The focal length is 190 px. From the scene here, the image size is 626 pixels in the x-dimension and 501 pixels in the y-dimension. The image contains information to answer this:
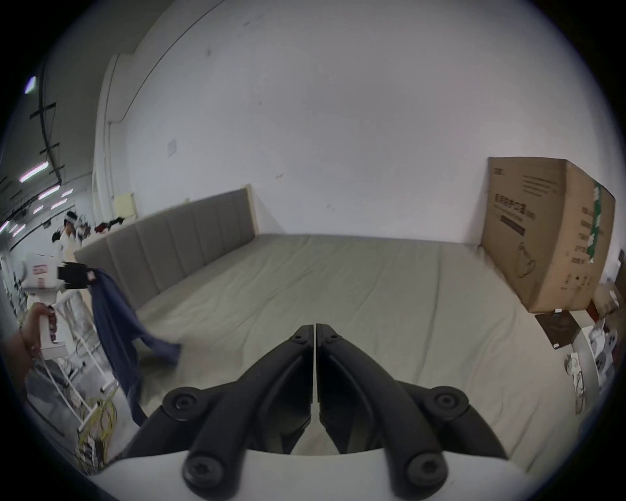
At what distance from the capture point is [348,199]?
3.371 ft

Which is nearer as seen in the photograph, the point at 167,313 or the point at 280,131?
the point at 167,313

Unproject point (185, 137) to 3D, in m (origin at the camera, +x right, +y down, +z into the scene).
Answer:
(-1.262, -1.121, 1.319)

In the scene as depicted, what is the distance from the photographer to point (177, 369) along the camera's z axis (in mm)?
331

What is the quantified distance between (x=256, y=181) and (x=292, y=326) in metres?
1.074

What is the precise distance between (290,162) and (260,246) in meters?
0.555

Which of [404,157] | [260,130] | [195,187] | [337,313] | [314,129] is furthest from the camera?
[195,187]

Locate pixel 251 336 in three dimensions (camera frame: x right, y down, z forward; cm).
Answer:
(-16.6, 23.2, 44.9)

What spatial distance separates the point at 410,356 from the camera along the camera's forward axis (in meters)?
0.331

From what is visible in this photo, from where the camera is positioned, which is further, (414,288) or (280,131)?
(280,131)

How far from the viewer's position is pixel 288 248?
3.342 ft

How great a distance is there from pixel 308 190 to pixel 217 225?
59.2 cm

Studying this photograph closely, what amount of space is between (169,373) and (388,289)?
0.701m

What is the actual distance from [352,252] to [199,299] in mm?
702

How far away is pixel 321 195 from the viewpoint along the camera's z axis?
1.080m

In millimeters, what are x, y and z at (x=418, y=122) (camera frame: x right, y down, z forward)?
(538, -655, 697)

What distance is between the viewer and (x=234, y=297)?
62.5 cm

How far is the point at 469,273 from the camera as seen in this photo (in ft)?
1.841

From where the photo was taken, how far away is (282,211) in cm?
122.9

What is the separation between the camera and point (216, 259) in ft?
3.318

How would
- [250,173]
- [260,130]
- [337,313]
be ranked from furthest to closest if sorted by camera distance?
[250,173], [260,130], [337,313]

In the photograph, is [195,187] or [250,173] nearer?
[250,173]

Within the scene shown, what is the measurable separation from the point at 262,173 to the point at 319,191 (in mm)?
431
